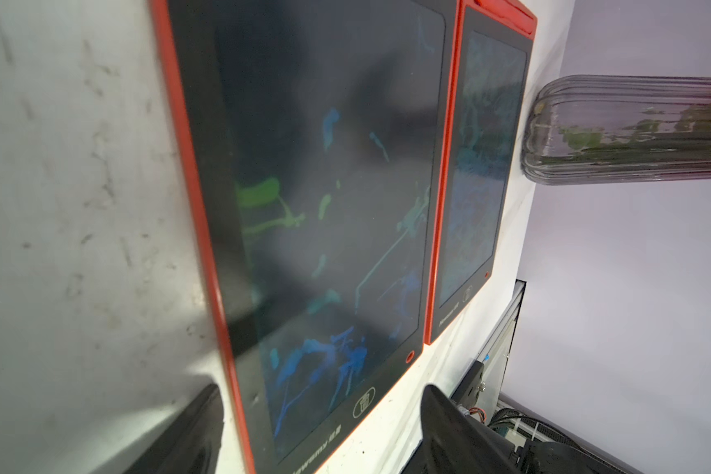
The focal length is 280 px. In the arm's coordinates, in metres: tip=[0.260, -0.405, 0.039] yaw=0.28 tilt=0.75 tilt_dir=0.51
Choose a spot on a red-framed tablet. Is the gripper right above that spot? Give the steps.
Red-framed tablet: pixel (496, 23)
Going straight down, the gripper lands at: (284, 361)
Gap right in the picture: about 0.171 m
Gap up in the picture: about 0.147 m
Picture right, in the arm's axes = (cos(yaw), sin(yaw)) = (cos(0.28), sin(0.28)) = (0.961, 0.276)
Picture up, in the arm's axes = (-sin(yaw), cos(yaw)) = (-0.276, 0.961)
Move = gap right * picture right + gap up * picture up = 0.171 * (0.961, 0.276) + 0.147 * (-0.276, 0.961) = (0.124, 0.188) m
Goal = tip + move = (0.260, -0.405) + (0.124, 0.188) = (0.384, -0.217) m
Distance to move = sqrt(0.124^2 + 0.188^2) = 0.225 m
Lined up (within 0.02 m)? 0.225 >= 0.02, so no
